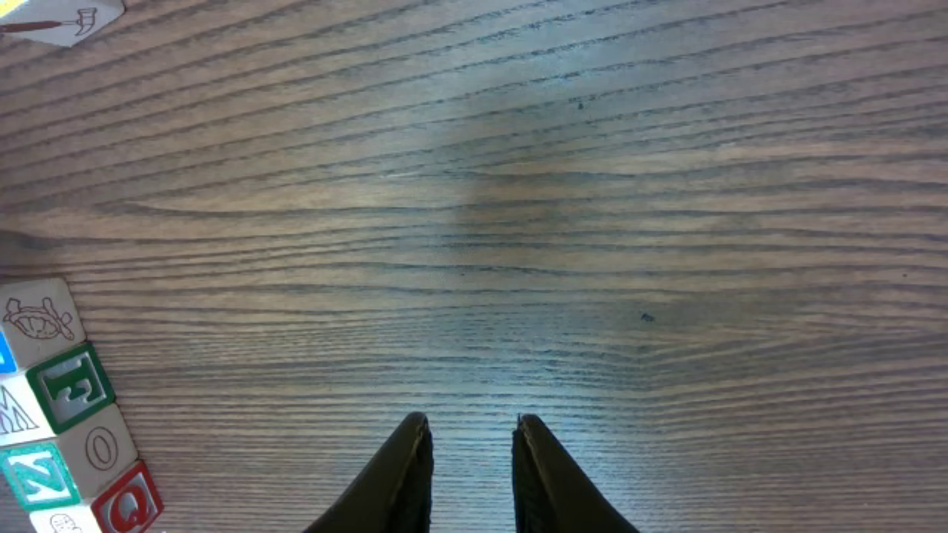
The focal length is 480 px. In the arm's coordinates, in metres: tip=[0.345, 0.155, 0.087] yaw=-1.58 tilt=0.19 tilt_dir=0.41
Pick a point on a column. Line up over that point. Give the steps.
Column: at (74, 388)
Spot straight below the gripper: (489, 292)
Error right in the image: about -0.174 m
Error up in the image: about -0.044 m
Image right, in the arm's axes = (cos(yaw), sin(yaw)) = (cos(-1.58), sin(-1.58)) = (-0.009, -1.000)
Image up, in the arm's axes = (-sin(yaw), cos(yaw)) = (1.000, -0.009)
Move = error right * image right + error up * image up = -0.174 * (-0.009, -1.000) + (-0.044) * (1.000, -0.009) = (-0.042, 0.174) m
New position = tip + move = (0.345, 0.155) + (-0.042, 0.174) = (0.303, 0.329) m
Distance to move = sqrt((-0.042)^2 + 0.174^2) = 0.179 m
Lined up to begin with (within 0.02 m)? 0.179 >= 0.02, so no
